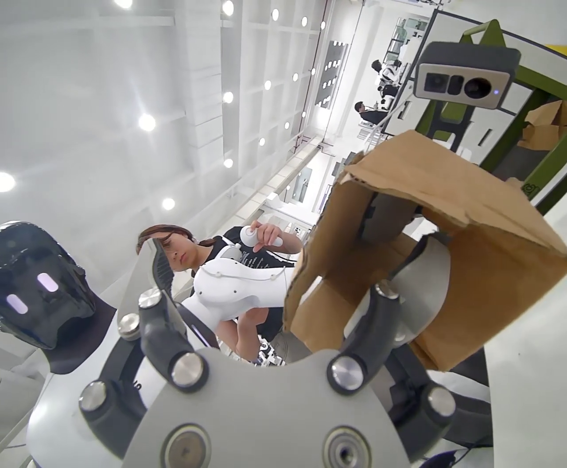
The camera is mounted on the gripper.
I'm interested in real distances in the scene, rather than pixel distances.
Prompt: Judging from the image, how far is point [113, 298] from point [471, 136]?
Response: 206.7 in

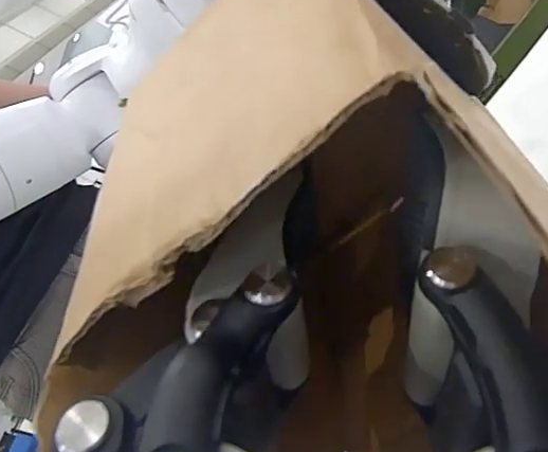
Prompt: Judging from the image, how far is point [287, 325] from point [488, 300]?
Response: 1.3 in

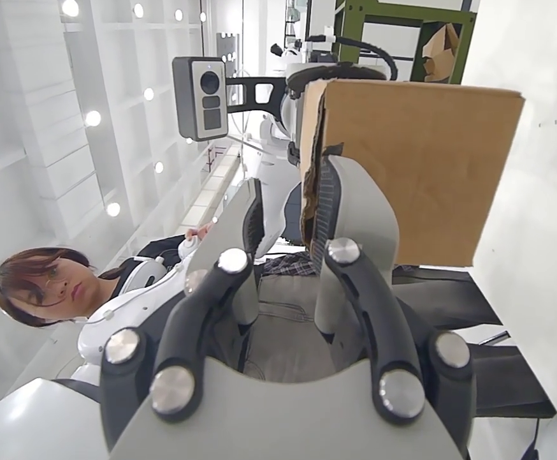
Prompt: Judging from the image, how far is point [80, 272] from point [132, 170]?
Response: 176.0 in

